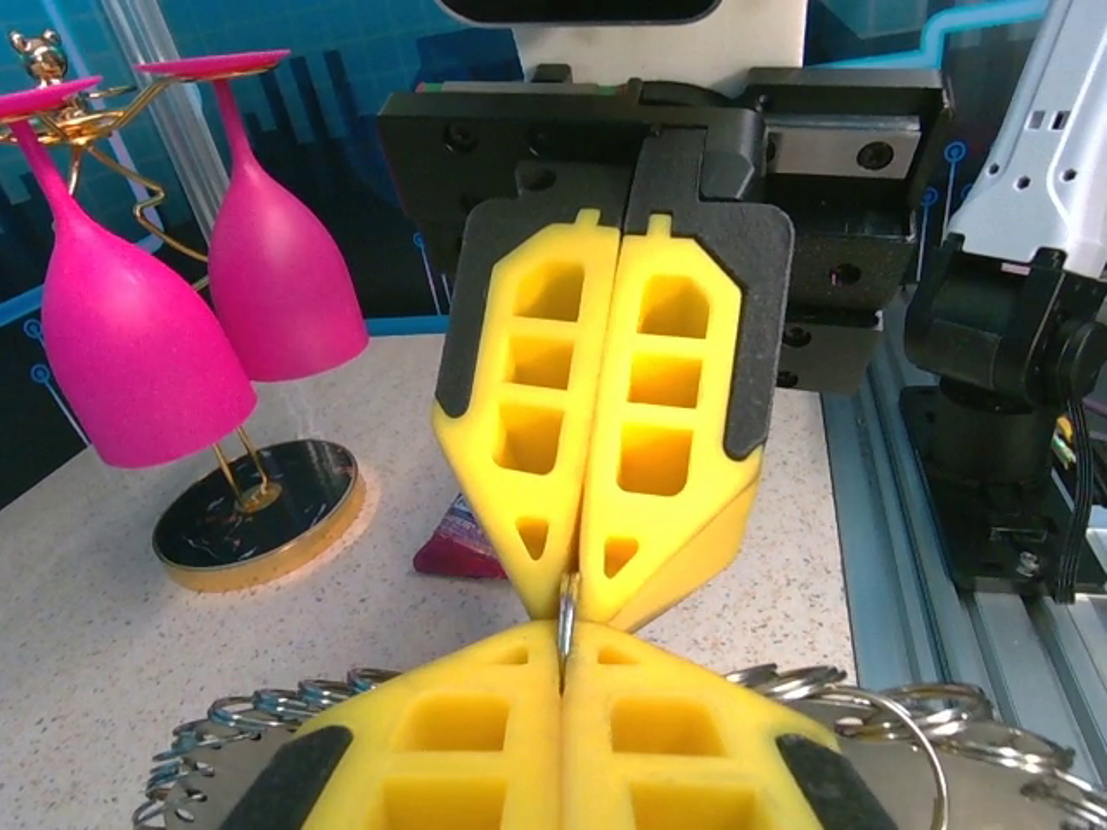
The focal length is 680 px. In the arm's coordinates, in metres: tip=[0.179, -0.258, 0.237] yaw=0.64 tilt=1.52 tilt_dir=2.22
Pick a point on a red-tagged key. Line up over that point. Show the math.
Red-tagged key: pixel (455, 542)
Where the gripper would land: (562, 661)
Gap right in the image ≈ -0.106 m
Gap up in the image ≈ 0.267 m
Image right, in the arm's axes = (cos(yaw), sin(yaw)) = (cos(0.64), sin(0.64)) = (0.802, 0.597)
Image up, in the arm's axes = (-sin(yaw), cos(yaw)) = (-0.597, 0.802)
Move = gap right × image right + gap up × image up = -0.106 × (0.802, 0.597) + 0.267 × (-0.597, 0.802) = (-0.244, 0.151) m
Target = tip + move = (0.179, -0.258) + (-0.244, 0.151) = (-0.065, -0.107) m
Length of the move = √((-0.244)² + 0.151²) = 0.287 m
Lined up before moving (within 0.02 m)? 0.287 ≥ 0.02, so no
